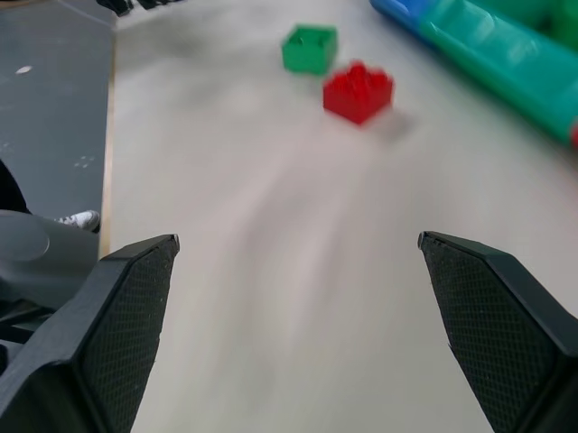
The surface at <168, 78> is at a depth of 0.295 meters.
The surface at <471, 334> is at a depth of 0.076 meters.
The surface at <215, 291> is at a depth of 0.169 meters.
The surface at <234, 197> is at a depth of 0.207 meters.
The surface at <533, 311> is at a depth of 0.061 meters.
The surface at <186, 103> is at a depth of 0.272 meters.
